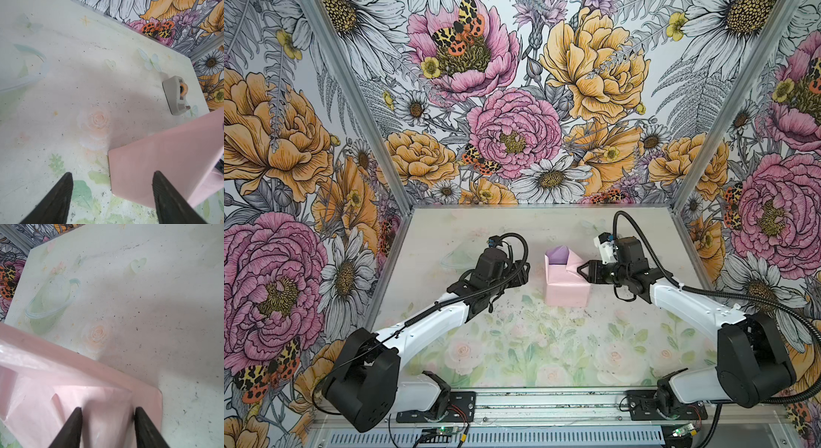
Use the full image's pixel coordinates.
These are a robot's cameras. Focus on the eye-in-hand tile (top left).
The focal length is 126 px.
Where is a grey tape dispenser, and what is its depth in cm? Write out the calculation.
Position in the image: (175, 94)
Edges: (172, 77), (183, 113)
Apparent span = sqrt((183 - 172)^2 + (113 - 77)^2) = 38 px
Physical span ≈ 11.8 cm
Depth = focal length * physical span / apparent span = 126 * 11.8 / 38 = 39.1 cm
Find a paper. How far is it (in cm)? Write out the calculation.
Position in the image: (162, 164)
Edges: (166, 130), (195, 206)
Apparent span = sqrt((195 - 166)^2 + (206 - 130)^2) = 81 px
Physical span ≈ 9.4 cm
Depth = focal length * physical span / apparent span = 126 * 9.4 / 81 = 14.6 cm
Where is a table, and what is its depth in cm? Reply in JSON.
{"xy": [36, 116], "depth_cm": 21.5}
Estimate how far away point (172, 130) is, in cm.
14.2
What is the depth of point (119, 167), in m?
0.220
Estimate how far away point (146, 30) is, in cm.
53.1
